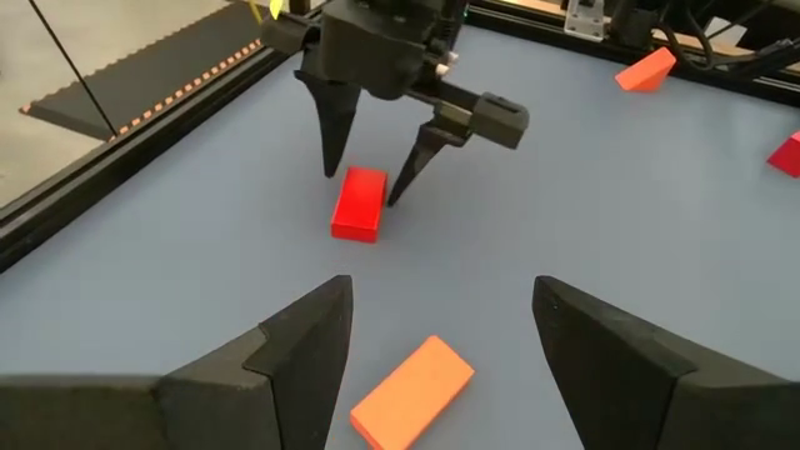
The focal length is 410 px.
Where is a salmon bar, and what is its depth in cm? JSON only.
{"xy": [410, 393], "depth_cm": 19.8}
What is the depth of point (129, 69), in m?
1.921
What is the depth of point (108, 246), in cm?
25.3
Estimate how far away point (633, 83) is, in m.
0.469
